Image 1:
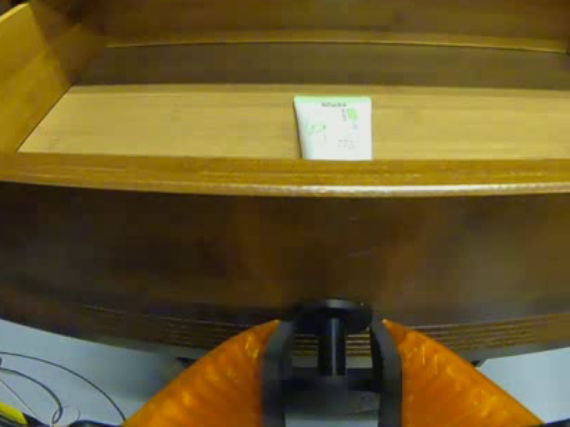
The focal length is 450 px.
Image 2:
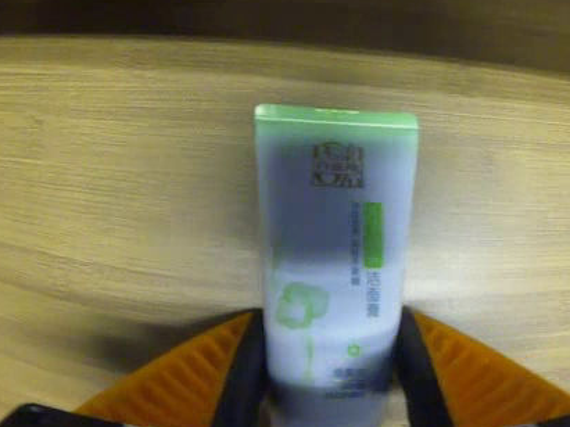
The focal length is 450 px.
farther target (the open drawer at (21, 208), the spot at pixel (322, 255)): The open drawer at (21, 208)
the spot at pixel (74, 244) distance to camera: 16.0 cm
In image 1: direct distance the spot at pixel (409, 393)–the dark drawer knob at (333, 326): 4.0 cm
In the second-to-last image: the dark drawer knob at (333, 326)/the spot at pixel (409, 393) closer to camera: The spot at pixel (409, 393)
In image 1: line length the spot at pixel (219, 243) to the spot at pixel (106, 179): 3.8 cm
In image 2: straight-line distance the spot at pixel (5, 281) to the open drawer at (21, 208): 3.7 cm
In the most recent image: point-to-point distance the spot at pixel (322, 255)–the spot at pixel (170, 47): 10.9 cm
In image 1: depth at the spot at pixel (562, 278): 13.3 cm
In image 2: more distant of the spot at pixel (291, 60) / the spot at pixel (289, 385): The spot at pixel (291, 60)
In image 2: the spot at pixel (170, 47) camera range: 16.0 cm
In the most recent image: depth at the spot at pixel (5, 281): 16.1 cm
